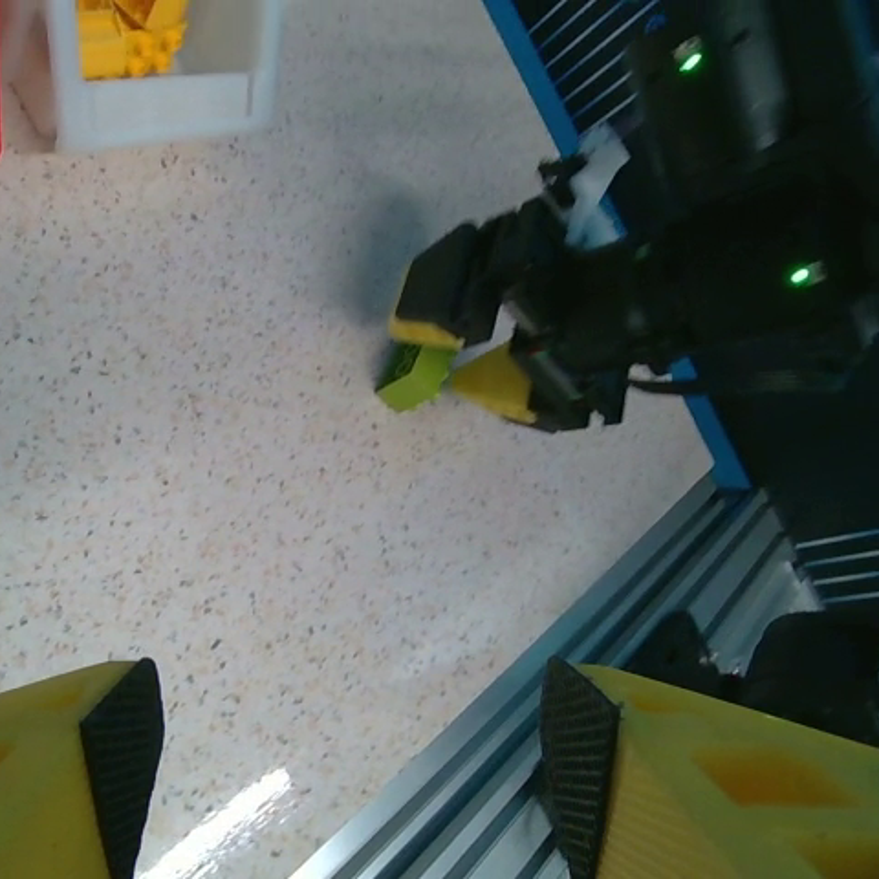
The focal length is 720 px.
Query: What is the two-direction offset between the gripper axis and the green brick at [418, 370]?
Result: 3.4 cm right and 6.9 cm down
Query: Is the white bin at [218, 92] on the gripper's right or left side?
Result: left
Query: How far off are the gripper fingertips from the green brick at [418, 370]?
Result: about 30.0 cm
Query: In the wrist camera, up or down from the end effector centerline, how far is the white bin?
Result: 6.6 cm up
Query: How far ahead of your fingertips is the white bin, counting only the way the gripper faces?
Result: about 31.5 cm
